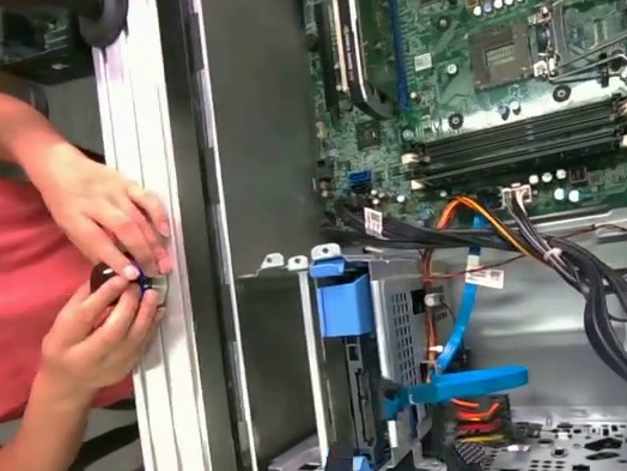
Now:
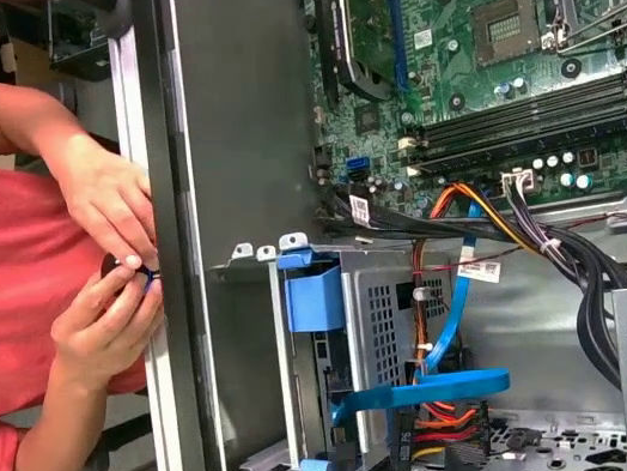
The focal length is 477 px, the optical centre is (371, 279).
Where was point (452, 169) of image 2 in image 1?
[453, 183]
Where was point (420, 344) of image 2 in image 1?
[431, 346]
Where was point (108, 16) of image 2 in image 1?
[93, 24]
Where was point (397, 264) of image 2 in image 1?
[410, 272]
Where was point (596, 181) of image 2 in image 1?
[585, 196]
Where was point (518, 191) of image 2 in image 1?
[519, 204]
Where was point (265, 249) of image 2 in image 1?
[296, 259]
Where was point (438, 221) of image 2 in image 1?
[447, 231]
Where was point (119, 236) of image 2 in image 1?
[114, 247]
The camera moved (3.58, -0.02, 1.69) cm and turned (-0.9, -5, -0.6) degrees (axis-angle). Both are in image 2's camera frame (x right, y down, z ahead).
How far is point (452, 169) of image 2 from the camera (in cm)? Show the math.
Match in image 1: (453, 183)
Lens distortion: small
Without the rotation = (453, 183) rotated by (0.9, 5, 0.6) degrees = (498, 174)
Parallax in x = 498 - 452 = 46 px
Pixels from centre = 498 - 371 = 127 px
Depth = (focal length * move right - pixels from centre * move ahead) / parallax = (477 * 3.58 - 127 * 1.69) / 46 = (1707.66 - 214.63) / 46 = 1493.03 / 46 = 32.5 cm
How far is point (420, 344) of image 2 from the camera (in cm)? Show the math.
Match in image 1: (431, 346)
Lens distortion: small
Without the rotation = (431, 346) rotated by (0.9, 5, 0.6) degrees = (473, 340)
Parallax in x = 473 - 420 = 53 px
Pixels from centre = 473 - 371 = 102 px
Depth = (focal length * move right - pixels from centre * move ahead) / parallax = (477 * 3.58 - 102 * 1.69) / 53 = (1707.66 - 172.38) / 53 = 1535.28 / 53 = 29.0 cm
